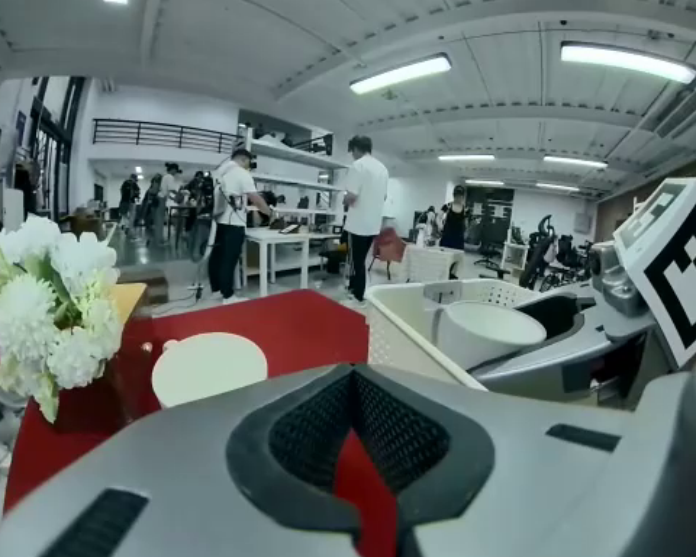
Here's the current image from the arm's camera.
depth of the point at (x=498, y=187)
The depth is 443.4 centimetres.
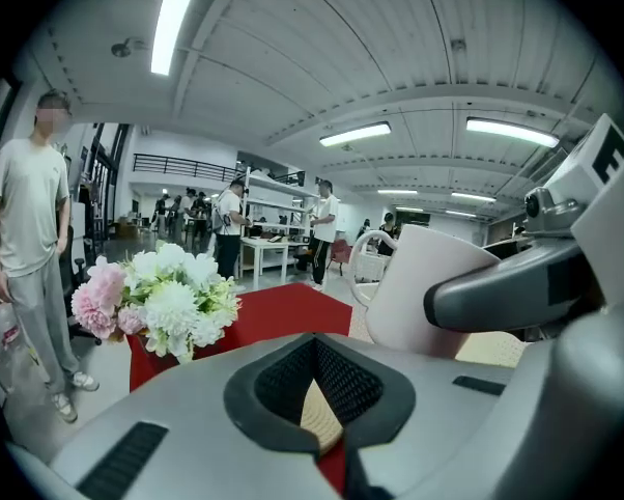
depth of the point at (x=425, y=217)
The depth is 476.0 centimetres.
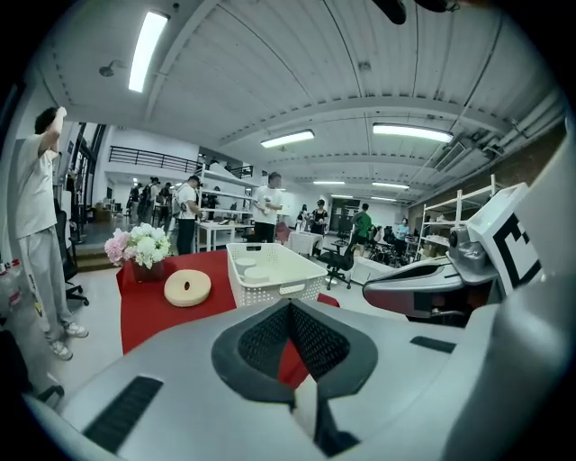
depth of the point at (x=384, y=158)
The depth is 272.7 centimetres.
